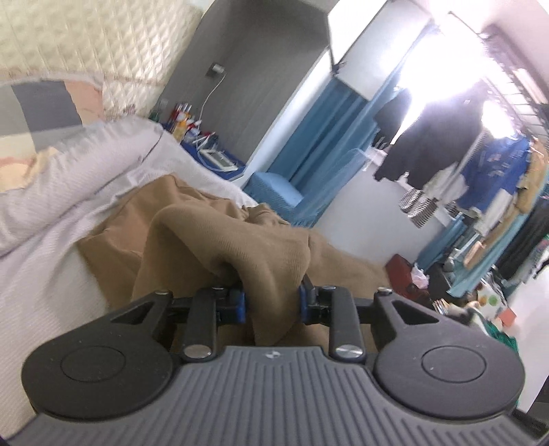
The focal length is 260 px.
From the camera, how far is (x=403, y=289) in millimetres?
2073

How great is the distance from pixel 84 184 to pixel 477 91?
1896 millimetres

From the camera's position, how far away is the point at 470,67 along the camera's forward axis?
1.376 meters

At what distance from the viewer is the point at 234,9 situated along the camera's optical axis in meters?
0.960

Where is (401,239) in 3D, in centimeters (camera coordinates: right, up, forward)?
(132.4, -25.5, 244.5)

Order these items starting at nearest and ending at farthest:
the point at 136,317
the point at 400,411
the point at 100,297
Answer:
the point at 400,411 < the point at 136,317 < the point at 100,297

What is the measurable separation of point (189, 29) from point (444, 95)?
1461 millimetres

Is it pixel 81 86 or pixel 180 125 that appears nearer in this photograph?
pixel 81 86

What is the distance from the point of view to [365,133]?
6.509 feet

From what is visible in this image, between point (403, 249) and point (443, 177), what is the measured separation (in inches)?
46.18

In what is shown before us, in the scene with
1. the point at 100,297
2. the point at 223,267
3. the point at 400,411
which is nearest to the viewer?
the point at 400,411

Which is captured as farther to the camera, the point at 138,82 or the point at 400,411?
the point at 138,82

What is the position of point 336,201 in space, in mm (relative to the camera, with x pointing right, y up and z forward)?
(603, 132, 2431)

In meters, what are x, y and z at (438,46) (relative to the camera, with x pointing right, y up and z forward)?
(1.457, 1.488, 1.562)

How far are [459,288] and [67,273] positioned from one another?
6.616 ft

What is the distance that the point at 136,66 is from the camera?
72.1 centimetres

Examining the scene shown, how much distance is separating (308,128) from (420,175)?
1.117 metres

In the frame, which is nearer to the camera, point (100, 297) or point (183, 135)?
point (100, 297)

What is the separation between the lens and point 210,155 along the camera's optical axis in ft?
4.285

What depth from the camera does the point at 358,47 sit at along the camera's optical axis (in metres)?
1.788

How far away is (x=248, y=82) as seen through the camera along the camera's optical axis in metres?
1.328

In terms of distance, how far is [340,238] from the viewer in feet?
8.388

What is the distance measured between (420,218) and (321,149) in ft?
3.397
